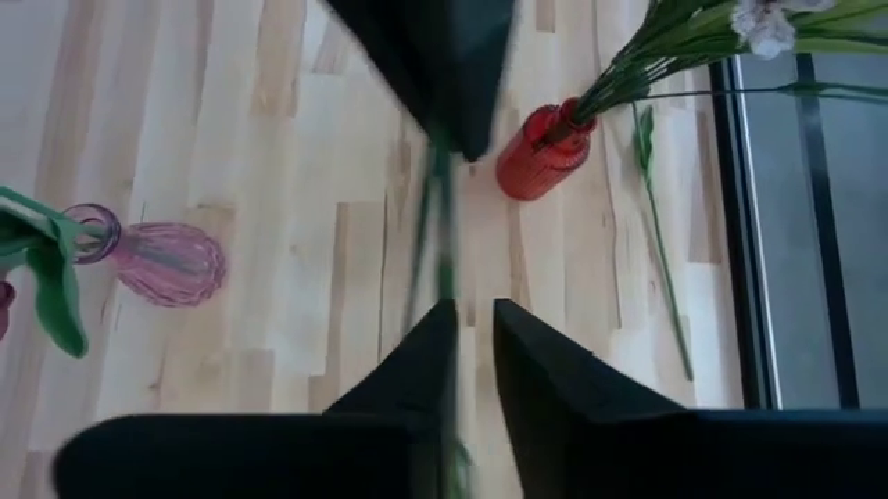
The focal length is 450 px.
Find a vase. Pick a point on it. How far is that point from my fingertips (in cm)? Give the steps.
Where the fingertips would meet: pixel (485, 321), depth: about 10.9 cm
Vase: pixel (544, 154), depth: about 36.2 cm
Forward = object depth - fingertip depth = 36.2 - 10.9 = 25.3 cm
Right of the fingertips: about 7.2 cm
Down from the fingertips: about -9.1 cm
Distance = sqrt(forward^2 + right^2 + down^2) = sqrt(25.3^2 + 7.2^2 + (-9.1)^2) = 27.8 cm
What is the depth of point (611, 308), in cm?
43.9
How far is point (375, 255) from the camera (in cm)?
41.3
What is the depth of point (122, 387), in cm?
36.1
